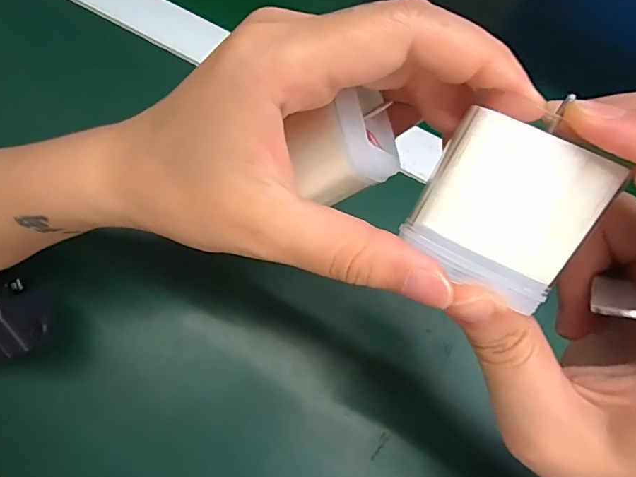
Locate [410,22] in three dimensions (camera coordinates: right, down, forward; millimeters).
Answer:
(22, -53, 112)

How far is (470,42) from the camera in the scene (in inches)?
4.57

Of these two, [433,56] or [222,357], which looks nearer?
[433,56]

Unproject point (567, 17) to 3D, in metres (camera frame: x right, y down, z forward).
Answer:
(0.870, -0.788, 1.706)

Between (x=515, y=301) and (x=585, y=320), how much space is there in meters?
0.052

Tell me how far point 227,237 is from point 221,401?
0.191 m

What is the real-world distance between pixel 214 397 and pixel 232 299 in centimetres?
6.2

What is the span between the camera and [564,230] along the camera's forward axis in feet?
0.431

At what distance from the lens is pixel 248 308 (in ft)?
1.016

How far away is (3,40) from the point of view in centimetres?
67.8

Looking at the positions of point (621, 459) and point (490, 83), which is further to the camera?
point (621, 459)

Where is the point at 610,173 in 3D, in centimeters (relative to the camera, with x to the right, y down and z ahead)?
(7.2, -1.7, 12.6)

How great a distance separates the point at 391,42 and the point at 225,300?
0.228 metres

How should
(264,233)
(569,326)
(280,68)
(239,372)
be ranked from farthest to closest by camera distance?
1. (239,372)
2. (569,326)
3. (264,233)
4. (280,68)

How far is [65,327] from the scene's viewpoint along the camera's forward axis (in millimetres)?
288

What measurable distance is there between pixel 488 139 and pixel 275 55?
5.9 cm

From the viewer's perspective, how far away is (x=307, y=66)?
0.117 meters

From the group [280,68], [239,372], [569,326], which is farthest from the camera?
[239,372]

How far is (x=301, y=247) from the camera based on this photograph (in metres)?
0.134

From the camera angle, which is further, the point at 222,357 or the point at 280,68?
the point at 222,357

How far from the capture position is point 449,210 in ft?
0.429

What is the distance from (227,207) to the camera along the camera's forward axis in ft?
0.448

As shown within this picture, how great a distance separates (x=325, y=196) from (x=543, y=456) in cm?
9.7
